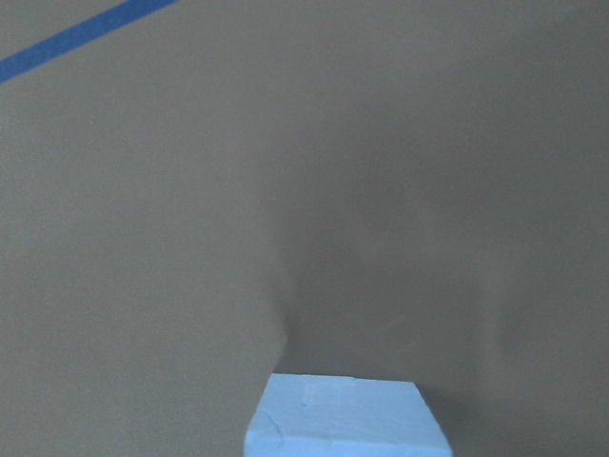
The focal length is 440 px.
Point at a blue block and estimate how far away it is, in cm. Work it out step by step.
Pixel: (309, 416)
Opposite edges: (254, 415), (432, 415)
Apparent size = 432 − 254 = 178 px
Real size ≈ 6.5 cm
Depth = focal length × real size ÷ apparent size = 440 × 6.5 ÷ 178 = 16.1 cm
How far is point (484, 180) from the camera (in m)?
0.192
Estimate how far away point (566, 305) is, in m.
0.190
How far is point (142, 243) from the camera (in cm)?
19.8
